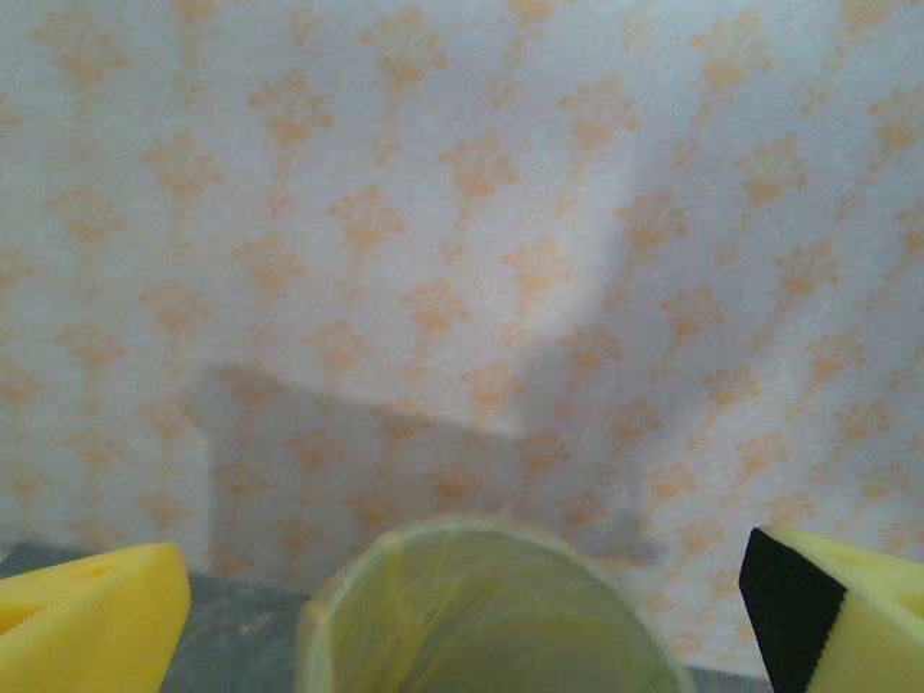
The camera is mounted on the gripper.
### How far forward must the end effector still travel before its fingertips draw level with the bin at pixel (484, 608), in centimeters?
about 27.1cm

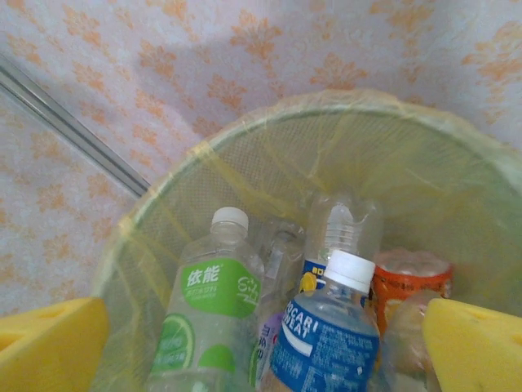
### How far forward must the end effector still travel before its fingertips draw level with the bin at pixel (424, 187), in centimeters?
about 12.1cm

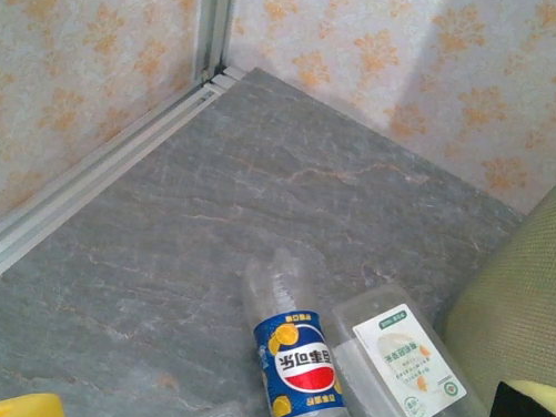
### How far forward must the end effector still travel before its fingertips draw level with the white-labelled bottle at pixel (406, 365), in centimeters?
about 20.5cm

